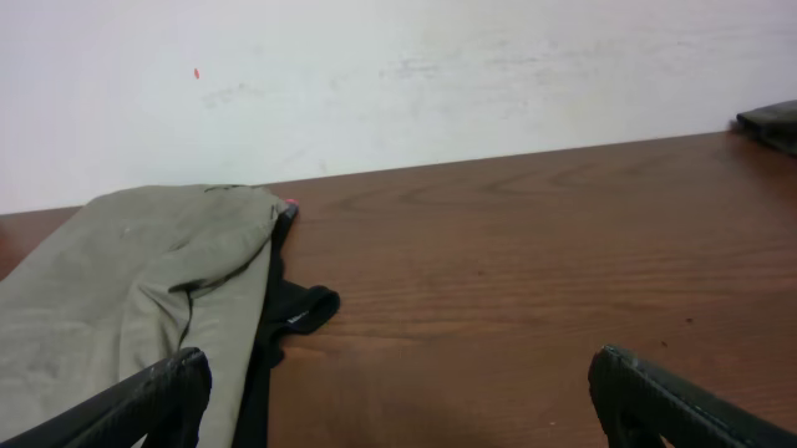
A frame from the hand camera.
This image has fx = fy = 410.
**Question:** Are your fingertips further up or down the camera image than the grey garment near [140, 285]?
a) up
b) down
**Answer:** b) down

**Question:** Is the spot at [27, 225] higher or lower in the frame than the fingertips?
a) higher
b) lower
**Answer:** a) higher

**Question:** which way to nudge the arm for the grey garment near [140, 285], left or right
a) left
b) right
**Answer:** a) left

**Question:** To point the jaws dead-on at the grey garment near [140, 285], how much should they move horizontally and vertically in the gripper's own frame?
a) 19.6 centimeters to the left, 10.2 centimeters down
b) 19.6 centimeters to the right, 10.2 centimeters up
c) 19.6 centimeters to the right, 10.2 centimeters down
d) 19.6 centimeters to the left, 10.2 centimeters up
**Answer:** a) 19.6 centimeters to the left, 10.2 centimeters down

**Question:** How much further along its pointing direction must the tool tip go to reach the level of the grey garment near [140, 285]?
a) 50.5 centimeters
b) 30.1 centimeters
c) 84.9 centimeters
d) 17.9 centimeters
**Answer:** d) 17.9 centimeters

